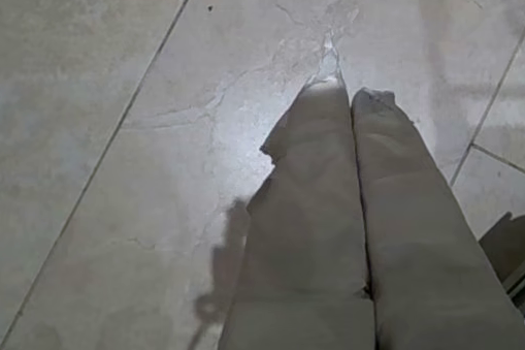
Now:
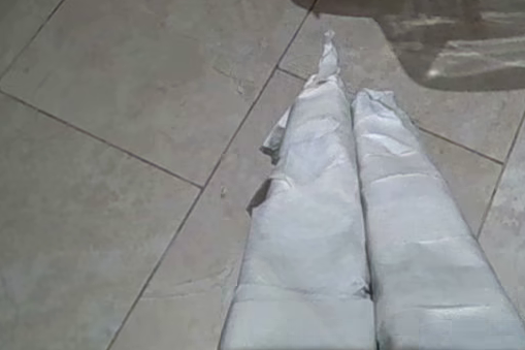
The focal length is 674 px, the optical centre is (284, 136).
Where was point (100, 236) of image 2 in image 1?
[68, 58]
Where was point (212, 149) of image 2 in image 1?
out of view
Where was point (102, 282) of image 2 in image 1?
[74, 111]
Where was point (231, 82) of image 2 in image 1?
out of view
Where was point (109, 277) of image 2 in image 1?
[82, 106]
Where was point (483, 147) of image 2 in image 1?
out of view
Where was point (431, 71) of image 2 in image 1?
out of view
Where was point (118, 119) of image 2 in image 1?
out of view
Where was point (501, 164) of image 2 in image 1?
out of view
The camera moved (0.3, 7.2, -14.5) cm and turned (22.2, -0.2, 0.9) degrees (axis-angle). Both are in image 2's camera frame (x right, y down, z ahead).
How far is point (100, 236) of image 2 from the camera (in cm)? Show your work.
Match in image 1: (68, 58)
Lens distortion: small
Corrected for the turn = (68, 58) rotated by (-22.2, 0.2, -0.9) degrees = (65, 328)
Parallax in y = 328 - 236 = 92 px
Pixels from centre = 328 - 136 = 192 px
Depth = (focal length · move down - pixels from centre · move ahead) / parallax = (674 · 7.2 - 192 · (-14.5)) / 92 = (4852.8 - (-2784)) / 92 = 7636.8 / 92 = 83.0 cm
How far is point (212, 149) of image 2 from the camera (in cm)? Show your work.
Match in image 1: out of view, so can't triangulate
Estimated depth ≈ 89.5 cm
